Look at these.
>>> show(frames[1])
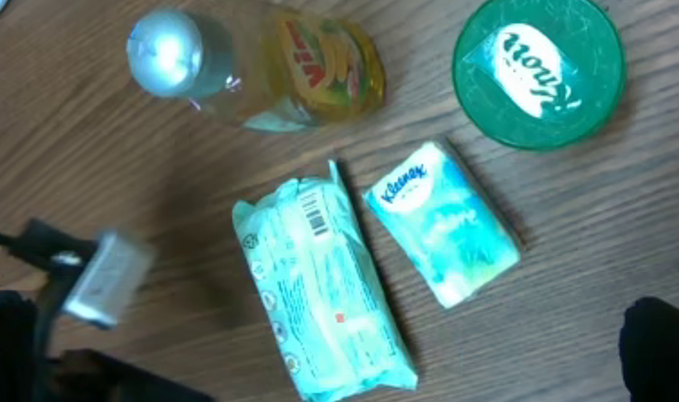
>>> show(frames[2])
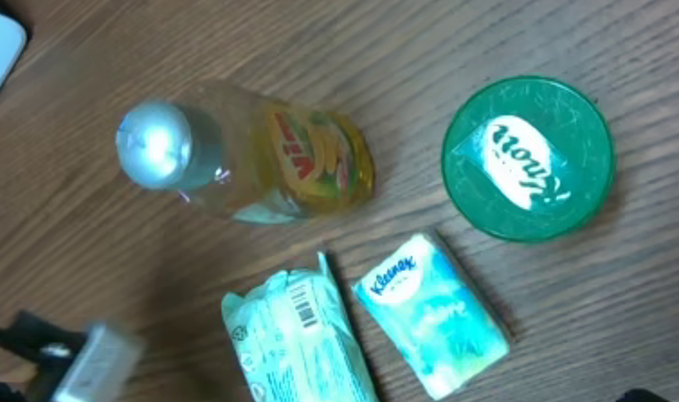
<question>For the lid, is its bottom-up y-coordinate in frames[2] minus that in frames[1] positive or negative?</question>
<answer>negative</answer>
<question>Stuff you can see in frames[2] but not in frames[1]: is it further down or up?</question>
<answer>up</answer>
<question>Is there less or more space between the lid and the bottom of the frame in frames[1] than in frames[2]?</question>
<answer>more</answer>
